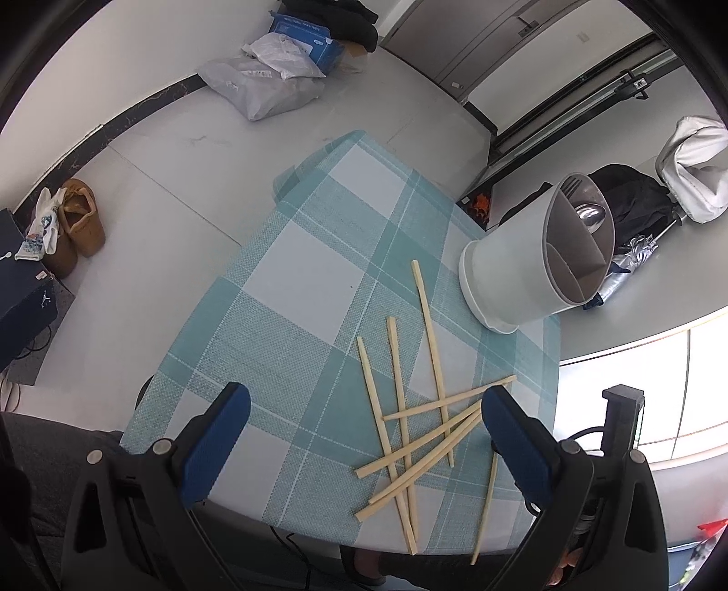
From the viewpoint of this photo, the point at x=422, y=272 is 26 cm away.
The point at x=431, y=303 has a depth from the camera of 26 cm.
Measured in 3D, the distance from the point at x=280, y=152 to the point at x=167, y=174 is 35 cm.
